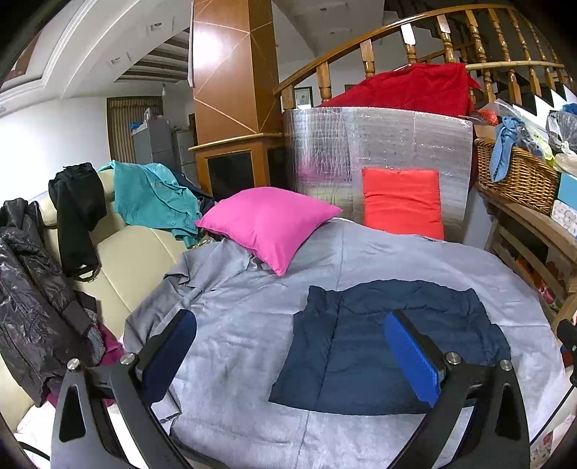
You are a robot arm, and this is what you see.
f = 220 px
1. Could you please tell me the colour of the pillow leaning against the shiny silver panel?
Orange-red
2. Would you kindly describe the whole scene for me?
The photo shows an indoor living space with a bed-like surface in the middle, holding two bright pillows and a dark navy item laid flat. Several garments are draped over a cream sofa on the left, and a wicker basket sits among assorted items on the right. Behind these are a wooden pillar, a shiny silver panel and a curved wooden staircase railing, with black gripper parts at the bottom of the view.
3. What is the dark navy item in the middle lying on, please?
It is lying on a wrinkled grey sheet.
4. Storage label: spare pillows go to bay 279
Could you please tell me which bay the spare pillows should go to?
Bay 279
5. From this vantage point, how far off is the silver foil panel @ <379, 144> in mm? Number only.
957
